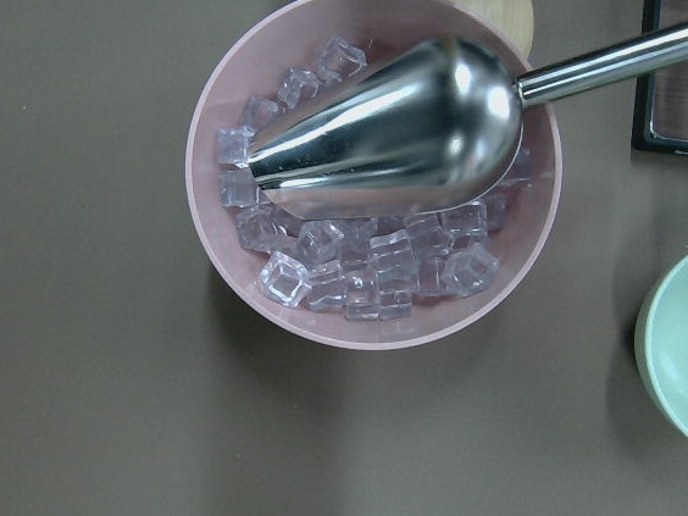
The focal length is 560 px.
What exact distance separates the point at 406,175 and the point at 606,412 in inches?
8.59

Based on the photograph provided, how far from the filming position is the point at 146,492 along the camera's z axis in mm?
378

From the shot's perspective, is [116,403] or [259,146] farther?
[116,403]

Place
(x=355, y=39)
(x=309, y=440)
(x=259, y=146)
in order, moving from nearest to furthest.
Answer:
1. (x=259, y=146)
2. (x=355, y=39)
3. (x=309, y=440)

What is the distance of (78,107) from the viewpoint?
1.349ft

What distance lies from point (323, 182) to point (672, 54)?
0.184 meters

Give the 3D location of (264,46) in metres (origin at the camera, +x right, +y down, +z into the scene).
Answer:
(-0.046, -0.121, 0.323)

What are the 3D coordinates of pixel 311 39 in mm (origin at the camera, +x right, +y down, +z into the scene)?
(-20, -133, 344)

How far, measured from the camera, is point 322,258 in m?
0.336

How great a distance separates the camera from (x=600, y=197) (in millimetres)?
394

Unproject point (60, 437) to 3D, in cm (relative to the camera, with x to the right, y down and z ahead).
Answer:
(-19.3, 12.2, 38.4)

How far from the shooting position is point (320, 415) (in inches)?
15.00

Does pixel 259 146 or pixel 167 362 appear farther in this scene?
pixel 167 362

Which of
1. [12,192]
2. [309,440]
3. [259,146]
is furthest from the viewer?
[12,192]

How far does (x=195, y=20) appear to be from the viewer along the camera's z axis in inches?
16.41

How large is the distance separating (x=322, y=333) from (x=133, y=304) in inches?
6.45

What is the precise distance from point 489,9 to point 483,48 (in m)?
0.130

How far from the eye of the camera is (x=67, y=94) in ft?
1.353

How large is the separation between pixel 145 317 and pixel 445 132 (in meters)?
0.240

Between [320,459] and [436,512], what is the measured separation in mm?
84

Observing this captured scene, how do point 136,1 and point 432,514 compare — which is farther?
point 136,1

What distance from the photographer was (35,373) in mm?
389

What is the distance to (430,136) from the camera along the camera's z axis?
11.45 inches
